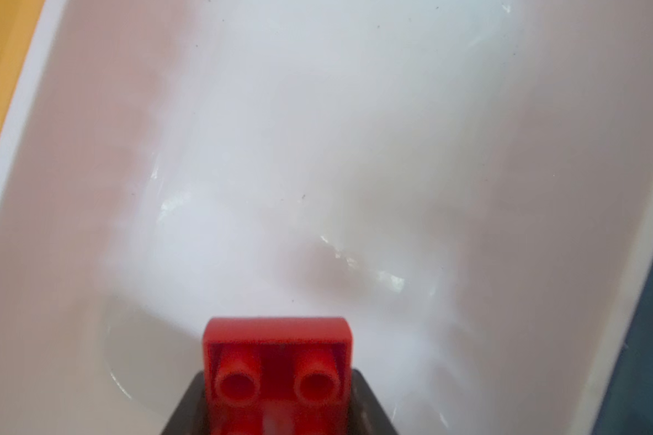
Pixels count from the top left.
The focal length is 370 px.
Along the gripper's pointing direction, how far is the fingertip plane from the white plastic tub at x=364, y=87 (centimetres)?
About 9.3 cm, forward only.
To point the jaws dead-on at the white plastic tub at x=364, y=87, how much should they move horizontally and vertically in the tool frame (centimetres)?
Aligning the claw with the white plastic tub at x=364, y=87 in the end effector's frame takes 3.9 cm to the right and 5.0 cm up.
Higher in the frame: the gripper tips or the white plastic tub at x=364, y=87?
In the frame, the white plastic tub at x=364, y=87 appears higher than the gripper tips.
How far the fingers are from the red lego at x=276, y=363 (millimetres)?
Around 20 mm, I'd say.
